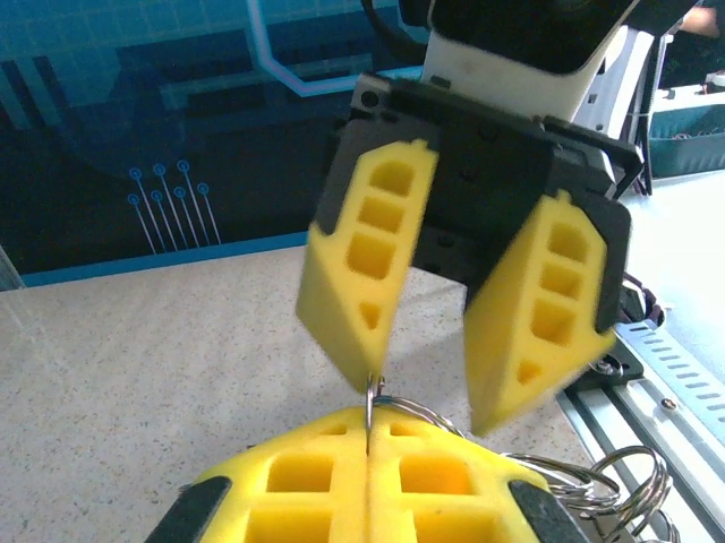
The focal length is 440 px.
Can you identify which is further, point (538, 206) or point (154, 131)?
point (154, 131)

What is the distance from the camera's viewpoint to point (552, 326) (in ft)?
0.370

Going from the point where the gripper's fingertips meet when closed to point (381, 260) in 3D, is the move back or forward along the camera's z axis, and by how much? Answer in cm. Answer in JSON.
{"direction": "forward", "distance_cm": 1.9}

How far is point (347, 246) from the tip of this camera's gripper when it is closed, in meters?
0.043

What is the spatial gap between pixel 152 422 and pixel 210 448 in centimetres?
7.2

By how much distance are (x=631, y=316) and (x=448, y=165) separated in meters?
0.384

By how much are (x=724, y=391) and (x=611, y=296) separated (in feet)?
1.078

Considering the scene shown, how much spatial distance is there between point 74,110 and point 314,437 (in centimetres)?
70.9

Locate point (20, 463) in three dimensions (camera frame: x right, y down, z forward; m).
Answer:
(-0.293, 0.165, 0.375)

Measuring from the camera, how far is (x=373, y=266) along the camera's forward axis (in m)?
0.113

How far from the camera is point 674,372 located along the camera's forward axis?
0.363 metres

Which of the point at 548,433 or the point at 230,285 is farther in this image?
the point at 230,285

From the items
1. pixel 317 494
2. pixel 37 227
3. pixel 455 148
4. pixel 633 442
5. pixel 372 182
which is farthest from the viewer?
pixel 37 227

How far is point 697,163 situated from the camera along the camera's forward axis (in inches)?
26.96

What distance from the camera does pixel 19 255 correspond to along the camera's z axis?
711 mm

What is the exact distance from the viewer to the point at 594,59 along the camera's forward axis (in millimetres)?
119

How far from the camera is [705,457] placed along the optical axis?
11.74 inches

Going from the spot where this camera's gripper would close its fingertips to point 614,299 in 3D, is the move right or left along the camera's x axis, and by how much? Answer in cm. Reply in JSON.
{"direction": "right", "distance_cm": 6.3}

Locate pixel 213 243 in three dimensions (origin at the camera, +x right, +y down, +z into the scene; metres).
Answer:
(-0.245, -0.045, 0.725)

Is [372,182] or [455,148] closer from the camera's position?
[372,182]

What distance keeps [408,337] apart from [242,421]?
176 millimetres

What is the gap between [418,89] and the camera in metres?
0.135

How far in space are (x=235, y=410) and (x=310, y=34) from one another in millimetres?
482

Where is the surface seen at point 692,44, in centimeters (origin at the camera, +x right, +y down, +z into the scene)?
(89.2, -61.1, 118.0)

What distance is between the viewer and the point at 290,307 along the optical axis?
1.726ft

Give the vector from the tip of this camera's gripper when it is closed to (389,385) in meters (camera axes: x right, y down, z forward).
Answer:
(0.023, 0.069, 0.304)

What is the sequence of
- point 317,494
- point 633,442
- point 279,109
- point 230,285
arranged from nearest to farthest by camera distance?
point 317,494 < point 633,442 < point 230,285 < point 279,109
